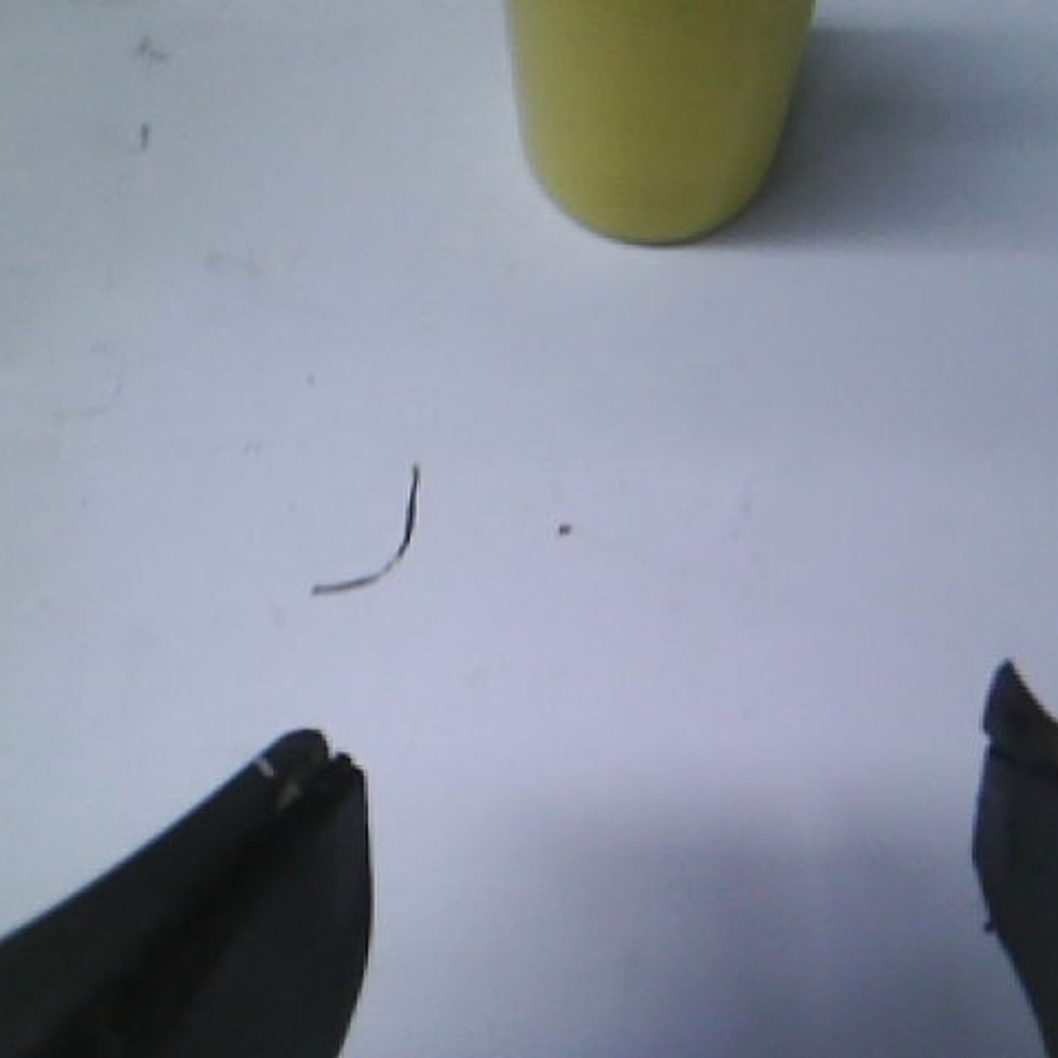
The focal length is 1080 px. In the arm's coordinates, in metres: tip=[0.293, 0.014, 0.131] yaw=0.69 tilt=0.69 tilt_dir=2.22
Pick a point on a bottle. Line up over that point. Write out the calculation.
Bottle: at (653, 111)
Where the gripper would land: (652, 838)
Error right in the picture ≈ 0.002 m
Error up in the picture ≈ 0.134 m
Picture right, in the arm's axes = (cos(yaw), sin(yaw)) = (cos(0.69), sin(0.69)) = (0.771, 0.637)
Picture up, in the arm's axes = (-sin(yaw), cos(yaw)) = (-0.637, 0.771)
Move = error right · picture right + error up · picture up = 0.002 · (0.771, 0.637) + 0.134 · (-0.637, 0.771) = (-0.084, 0.105) m
Goal = tip + move = (0.293, 0.014) + (-0.084, 0.105) = (0.209, 0.119) m
Length of the move = √((-0.084)² + 0.105²) = 0.134 m
Lined up before the move (within 0.02 m)? 0.134 ≥ 0.02, so no
